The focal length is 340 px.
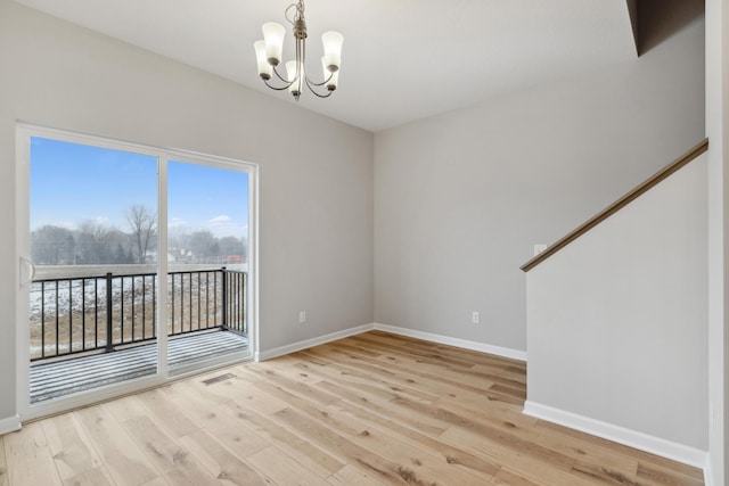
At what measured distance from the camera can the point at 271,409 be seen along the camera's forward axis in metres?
2.54

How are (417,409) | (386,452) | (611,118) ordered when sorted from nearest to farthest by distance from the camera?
(386,452) → (417,409) → (611,118)

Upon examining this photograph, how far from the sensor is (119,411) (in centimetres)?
250

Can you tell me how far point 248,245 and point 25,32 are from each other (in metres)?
2.22

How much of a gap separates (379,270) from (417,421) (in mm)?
2668

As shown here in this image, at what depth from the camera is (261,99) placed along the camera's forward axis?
3.60 meters

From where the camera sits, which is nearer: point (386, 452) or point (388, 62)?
point (386, 452)

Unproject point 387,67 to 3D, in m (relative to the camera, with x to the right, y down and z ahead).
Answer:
(0.21, -1.57, 3.06)

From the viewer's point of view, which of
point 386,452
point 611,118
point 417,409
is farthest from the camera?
point 611,118

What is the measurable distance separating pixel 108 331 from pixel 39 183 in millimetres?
1255

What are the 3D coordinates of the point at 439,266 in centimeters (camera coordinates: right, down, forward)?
(92, 30, 423)

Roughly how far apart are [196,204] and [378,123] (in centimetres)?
251

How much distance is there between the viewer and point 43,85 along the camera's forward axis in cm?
236

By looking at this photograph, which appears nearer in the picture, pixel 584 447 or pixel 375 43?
pixel 584 447

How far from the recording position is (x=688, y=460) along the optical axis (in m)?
1.90

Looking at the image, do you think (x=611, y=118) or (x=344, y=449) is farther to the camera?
(x=611, y=118)

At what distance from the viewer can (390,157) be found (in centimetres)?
473

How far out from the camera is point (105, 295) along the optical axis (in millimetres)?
2754

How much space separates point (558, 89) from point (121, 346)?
4683mm

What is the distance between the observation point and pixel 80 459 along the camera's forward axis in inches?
77.1

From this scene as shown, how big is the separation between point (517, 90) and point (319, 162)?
2.32 m

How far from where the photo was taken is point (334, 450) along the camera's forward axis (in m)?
2.04

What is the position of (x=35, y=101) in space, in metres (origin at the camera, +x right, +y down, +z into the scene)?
(-2.25, -0.97, 2.34)
